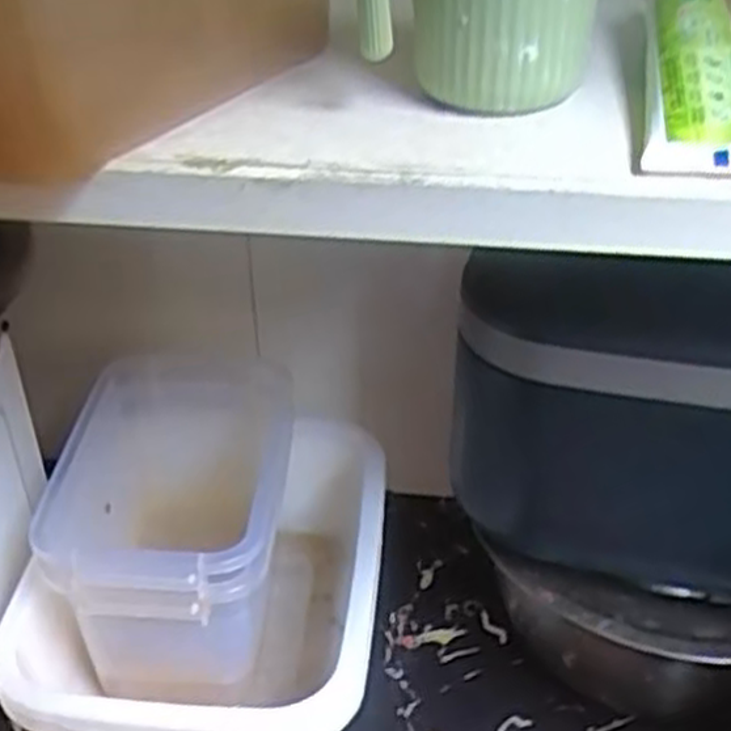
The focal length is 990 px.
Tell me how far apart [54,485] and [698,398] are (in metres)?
0.395

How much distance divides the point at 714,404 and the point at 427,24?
0.780ft

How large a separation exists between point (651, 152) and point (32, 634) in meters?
0.495

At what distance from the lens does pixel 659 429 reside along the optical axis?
0.515 metres

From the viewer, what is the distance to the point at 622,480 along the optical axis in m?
0.545

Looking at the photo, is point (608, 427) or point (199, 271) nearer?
point (608, 427)

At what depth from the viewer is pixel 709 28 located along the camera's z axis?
1.303ft

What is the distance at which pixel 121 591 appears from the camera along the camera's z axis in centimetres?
57.8

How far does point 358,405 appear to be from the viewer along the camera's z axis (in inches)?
30.65

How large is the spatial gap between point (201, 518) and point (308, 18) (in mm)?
452

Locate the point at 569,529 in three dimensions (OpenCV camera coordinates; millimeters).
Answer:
(121, 98, 587)

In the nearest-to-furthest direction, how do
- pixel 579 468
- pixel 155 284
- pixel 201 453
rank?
pixel 579 468 → pixel 155 284 → pixel 201 453

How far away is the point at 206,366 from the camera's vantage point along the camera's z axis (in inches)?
28.63

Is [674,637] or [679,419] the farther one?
[674,637]

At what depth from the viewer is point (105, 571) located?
1.880 feet

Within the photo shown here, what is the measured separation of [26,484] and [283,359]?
0.209 m

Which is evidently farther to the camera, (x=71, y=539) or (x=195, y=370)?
(x=195, y=370)

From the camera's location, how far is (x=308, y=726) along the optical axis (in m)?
0.566

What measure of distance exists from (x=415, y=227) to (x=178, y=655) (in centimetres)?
40.0

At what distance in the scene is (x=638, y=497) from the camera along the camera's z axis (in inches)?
21.46

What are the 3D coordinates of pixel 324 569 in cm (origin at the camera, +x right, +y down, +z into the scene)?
(-3.2, 15.8, 75.2)

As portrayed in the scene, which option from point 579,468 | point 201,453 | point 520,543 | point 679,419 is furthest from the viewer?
point 201,453

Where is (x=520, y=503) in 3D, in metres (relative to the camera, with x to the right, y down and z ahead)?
(0.095, 0.085, 0.605)
